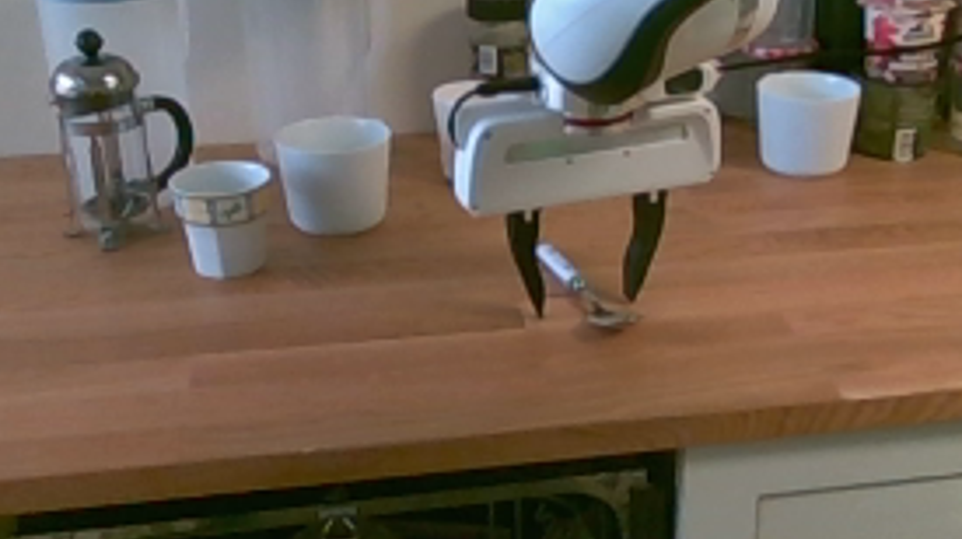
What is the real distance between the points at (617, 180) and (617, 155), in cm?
2.0
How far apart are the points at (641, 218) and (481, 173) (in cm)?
14.1
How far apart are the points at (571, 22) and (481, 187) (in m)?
0.21
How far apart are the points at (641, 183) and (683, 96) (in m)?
0.08
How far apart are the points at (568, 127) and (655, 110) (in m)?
0.06
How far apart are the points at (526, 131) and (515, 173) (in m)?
0.03
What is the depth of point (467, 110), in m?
0.98
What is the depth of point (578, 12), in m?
0.81
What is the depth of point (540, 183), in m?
1.01
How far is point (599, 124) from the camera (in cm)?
99.0
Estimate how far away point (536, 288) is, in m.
1.06
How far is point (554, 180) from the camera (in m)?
1.01
